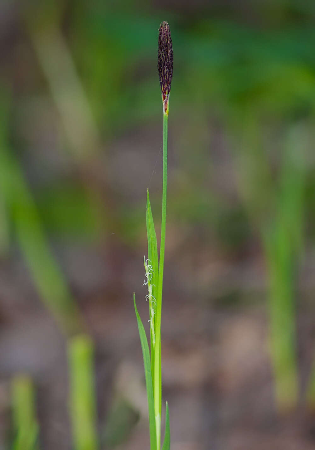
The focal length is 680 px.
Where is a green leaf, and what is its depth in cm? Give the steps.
Location: (153, 263)
Edges: (147, 190), (153, 384)
Apparent size = sqrt((153 - 147)^2 + (384 - 190)^2) = 194 px
Real size ≈ 5.5 cm
Distance from the camera = focal length * real size / apparent size = 680 * 5.5 / 194 = 19.3 cm
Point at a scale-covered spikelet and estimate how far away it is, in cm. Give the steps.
Location: (164, 62)
Edges: (164, 21), (165, 113)
Apparent size = sqrt((165 - 164)^2 + (113 - 21)^2) = 92 px
Real size ≈ 2.5 cm
Distance from the camera = focal length * real size / apparent size = 680 * 2.5 / 92 = 18.5 cm
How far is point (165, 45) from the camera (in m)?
0.18
